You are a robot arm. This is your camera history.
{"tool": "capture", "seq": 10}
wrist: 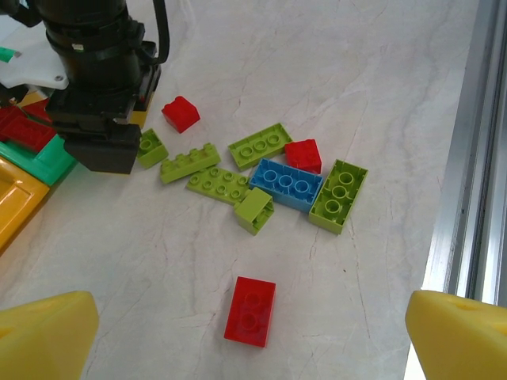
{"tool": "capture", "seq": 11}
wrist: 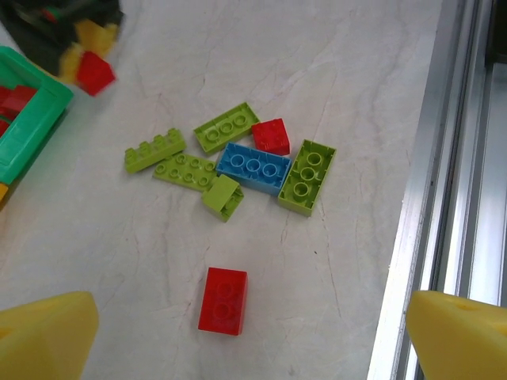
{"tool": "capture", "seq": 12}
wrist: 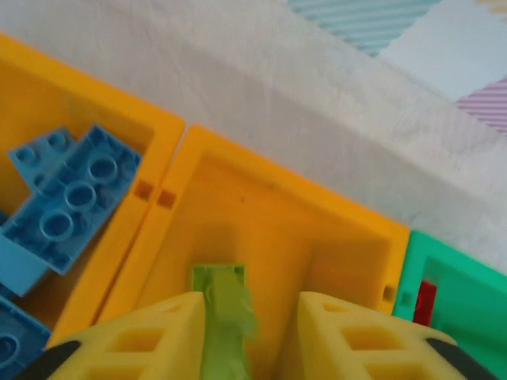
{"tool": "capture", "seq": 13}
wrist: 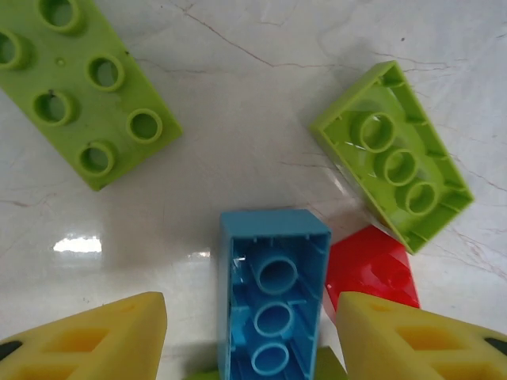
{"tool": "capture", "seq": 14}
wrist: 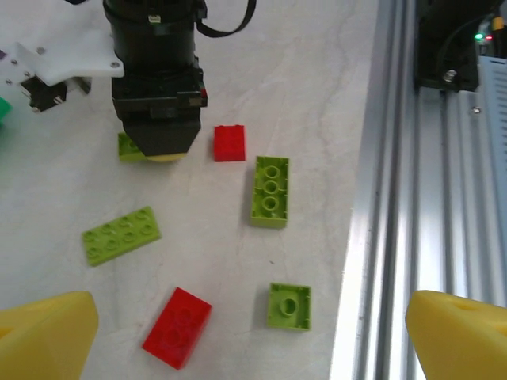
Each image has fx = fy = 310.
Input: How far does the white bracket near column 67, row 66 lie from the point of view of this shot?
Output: 8.2 in.
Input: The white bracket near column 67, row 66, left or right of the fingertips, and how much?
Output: 4.8 in to the left.
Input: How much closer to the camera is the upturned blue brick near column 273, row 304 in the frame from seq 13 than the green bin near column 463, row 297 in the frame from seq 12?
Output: 4.3 in.
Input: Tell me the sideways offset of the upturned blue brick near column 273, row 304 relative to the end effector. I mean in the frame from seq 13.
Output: 0.3 in to the right.
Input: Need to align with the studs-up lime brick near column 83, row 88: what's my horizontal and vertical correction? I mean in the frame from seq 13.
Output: 1.7 in to the left, 2.4 in up.
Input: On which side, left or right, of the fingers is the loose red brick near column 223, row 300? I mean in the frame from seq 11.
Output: Left.
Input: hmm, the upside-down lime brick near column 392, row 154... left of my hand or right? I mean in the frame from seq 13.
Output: Right.
